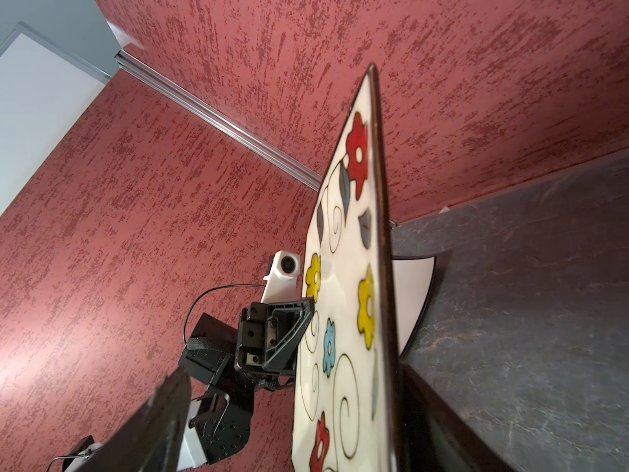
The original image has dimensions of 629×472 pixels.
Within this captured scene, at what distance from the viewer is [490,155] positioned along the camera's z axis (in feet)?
1.582

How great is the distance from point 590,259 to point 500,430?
0.213 meters

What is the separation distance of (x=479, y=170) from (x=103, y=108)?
940mm

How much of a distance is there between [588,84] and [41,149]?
109.3cm

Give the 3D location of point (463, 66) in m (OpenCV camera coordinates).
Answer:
(0.194, -0.211, 0.368)

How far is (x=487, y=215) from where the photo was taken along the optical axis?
51.9 centimetres

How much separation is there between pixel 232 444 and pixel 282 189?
0.612 metres

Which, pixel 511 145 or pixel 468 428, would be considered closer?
pixel 468 428

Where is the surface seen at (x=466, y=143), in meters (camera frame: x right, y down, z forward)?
(0.256, -0.149, 0.480)

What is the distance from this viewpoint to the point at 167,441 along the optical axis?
3.07 inches

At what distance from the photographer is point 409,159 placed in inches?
22.87

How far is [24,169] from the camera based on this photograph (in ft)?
2.037

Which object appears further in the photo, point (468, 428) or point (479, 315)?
point (479, 315)

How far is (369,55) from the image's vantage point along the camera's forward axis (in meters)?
0.404

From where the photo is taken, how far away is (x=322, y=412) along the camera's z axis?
0.459 ft

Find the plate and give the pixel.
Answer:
(344, 327)

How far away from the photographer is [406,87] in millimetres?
429

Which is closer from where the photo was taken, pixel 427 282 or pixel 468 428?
pixel 468 428
